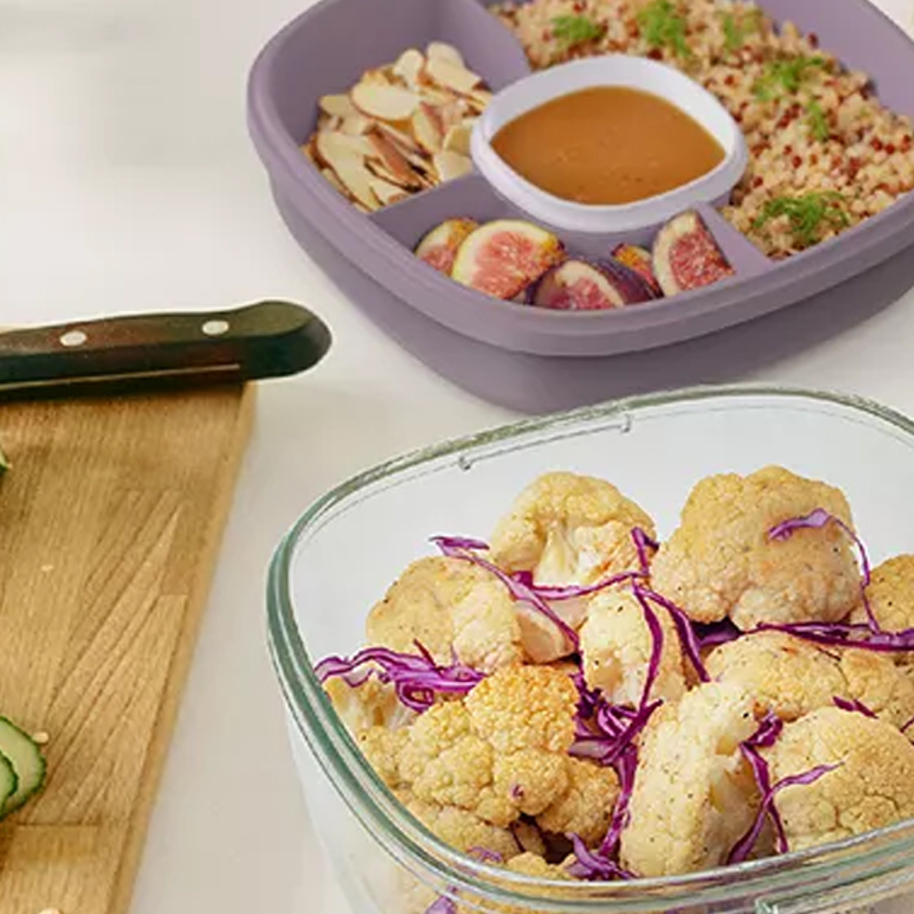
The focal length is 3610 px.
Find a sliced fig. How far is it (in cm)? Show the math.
Position in the image: (504, 257)
Endpoints: (450, 270), (563, 245)
Span in pixels = √((563 - 450)² + (270 - 245)²) = 116 px
True span ≈ 3.4 cm
Depth = focal length × true span / span in pixels = 3610 × 3.4 / 116 = 105.8 cm
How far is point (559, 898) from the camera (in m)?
0.739
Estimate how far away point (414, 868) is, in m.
0.758
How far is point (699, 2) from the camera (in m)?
1.178
